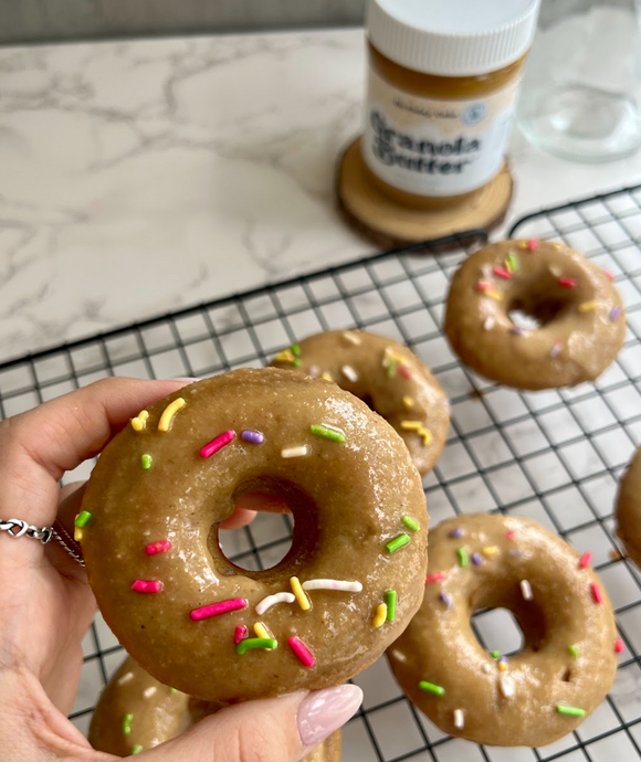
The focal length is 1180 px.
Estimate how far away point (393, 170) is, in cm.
50.9
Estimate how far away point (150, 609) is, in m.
0.30
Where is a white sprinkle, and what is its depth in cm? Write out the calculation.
Position in the image: (333, 585)
Endpoints: (303, 583), (361, 586)
Span in pixels = sqrt((361 - 303)**2 + (586 - 583)**2) = 58 px
True span ~ 1.5 cm
Distance from the camera = focal length * true span / span in pixels = 1180 * 1.5 / 58 = 30.5 cm
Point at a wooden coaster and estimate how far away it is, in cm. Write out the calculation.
Position in the image: (412, 220)
Endpoints: (339, 200), (503, 215)
Span in pixels = sqrt((503 - 339)**2 + (215 - 200)**2) = 165 px
True span ~ 7.5 cm
Distance from the camera = focal length * true span / span in pixels = 1180 * 7.5 / 165 = 53.6 cm
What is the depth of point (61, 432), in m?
0.35
